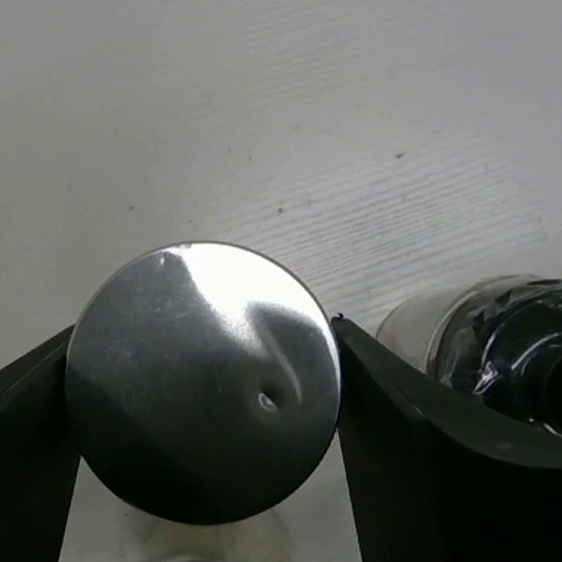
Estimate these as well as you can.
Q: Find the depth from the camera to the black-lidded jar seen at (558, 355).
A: around 145 millimetres
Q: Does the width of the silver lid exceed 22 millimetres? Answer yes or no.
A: yes
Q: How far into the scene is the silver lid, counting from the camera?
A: around 113 millimetres
